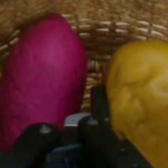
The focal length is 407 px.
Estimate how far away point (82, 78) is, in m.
0.22
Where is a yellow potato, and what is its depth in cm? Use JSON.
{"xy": [160, 75], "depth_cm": 16.1}
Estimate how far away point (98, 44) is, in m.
0.24
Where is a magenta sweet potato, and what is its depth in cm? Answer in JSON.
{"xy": [41, 75], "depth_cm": 20.9}
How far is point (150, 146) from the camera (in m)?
0.15
